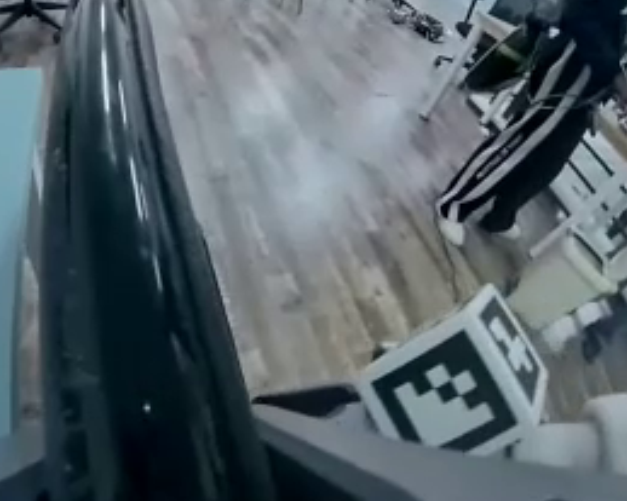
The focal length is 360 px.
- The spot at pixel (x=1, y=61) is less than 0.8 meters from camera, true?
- no
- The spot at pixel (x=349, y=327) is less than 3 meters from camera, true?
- yes
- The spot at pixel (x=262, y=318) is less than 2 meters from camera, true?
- yes
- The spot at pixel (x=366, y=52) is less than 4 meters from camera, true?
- yes
